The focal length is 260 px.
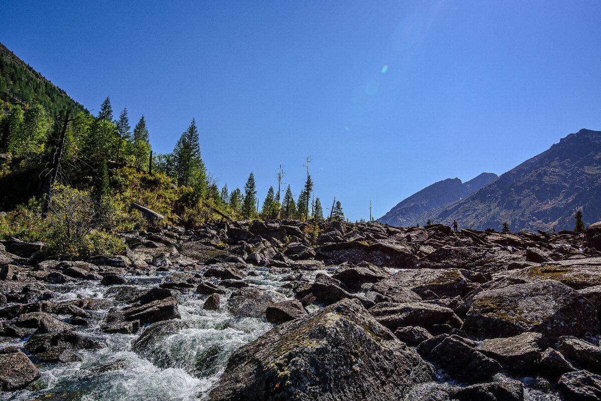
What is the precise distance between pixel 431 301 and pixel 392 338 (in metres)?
3.84

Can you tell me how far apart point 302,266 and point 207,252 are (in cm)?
788

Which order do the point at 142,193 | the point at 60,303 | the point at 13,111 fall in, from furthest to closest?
the point at 13,111
the point at 142,193
the point at 60,303

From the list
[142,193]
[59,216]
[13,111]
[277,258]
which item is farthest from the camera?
[13,111]

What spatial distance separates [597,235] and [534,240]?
8.47m

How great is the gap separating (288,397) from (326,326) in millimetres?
1113

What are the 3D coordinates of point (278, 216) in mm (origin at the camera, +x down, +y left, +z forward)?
(4584, 6232, 74000)

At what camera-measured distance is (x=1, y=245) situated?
13.9 meters

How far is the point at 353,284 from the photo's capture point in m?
11.9

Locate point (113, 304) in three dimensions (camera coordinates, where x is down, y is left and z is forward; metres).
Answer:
(3.49, 6.28, 8.68)

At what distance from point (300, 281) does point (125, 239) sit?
1459 centimetres

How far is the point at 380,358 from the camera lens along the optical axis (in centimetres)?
409

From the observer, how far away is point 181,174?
58.0 meters

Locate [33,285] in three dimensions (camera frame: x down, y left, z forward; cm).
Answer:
(308, 971, 941)

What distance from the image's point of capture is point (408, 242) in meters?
23.8

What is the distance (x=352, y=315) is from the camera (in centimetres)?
465

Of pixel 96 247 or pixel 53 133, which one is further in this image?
pixel 53 133

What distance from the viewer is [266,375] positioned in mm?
3422

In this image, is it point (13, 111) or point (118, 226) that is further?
point (13, 111)

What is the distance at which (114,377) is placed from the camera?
15.4ft

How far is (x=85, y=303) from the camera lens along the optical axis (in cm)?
820

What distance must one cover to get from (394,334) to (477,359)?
5.44ft
